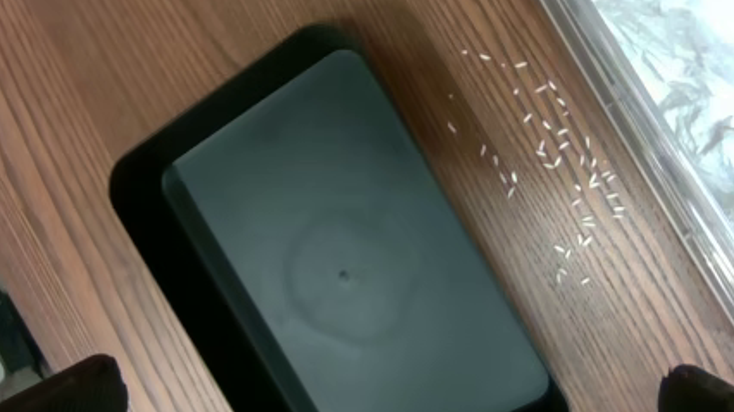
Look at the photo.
Please report the distance between the lens and point column 719, row 271. Report lengths in cm. Roughly is fine. about 30 centimetres
Point column 105, row 143 — depth? Report lengths in cm. Roughly is fine. about 41 centimetres
How far is point column 367, row 68 away from point column 74, row 285? Report lengths in cm. Roughly is fine. about 28 centimetres
How far away from the viewer does point column 74, row 285 sit? Report lengths in cm. Roughly is fine. about 43 centimetres
How far does point column 541, row 380 lie from the point of view of this shot? Report lengths in cm. Roughly is fine. about 34 centimetres
